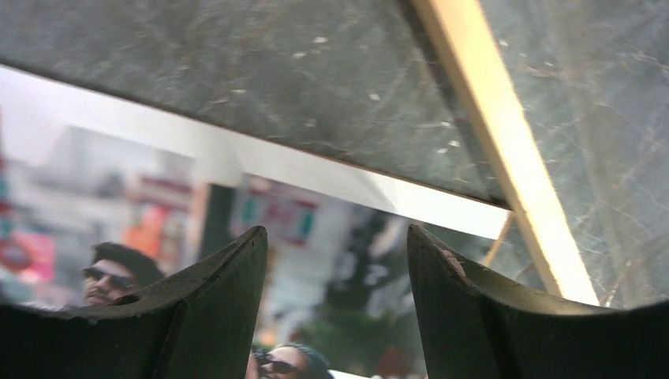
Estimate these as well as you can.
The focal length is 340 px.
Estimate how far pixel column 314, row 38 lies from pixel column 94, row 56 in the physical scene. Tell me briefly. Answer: My estimate is 9.1 cm.
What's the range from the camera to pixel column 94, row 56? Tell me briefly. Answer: I'd say 13.9 cm.
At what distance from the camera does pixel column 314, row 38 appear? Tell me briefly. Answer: It's 14.0 cm away.
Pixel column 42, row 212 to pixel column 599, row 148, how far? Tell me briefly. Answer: 26.5 cm or so.
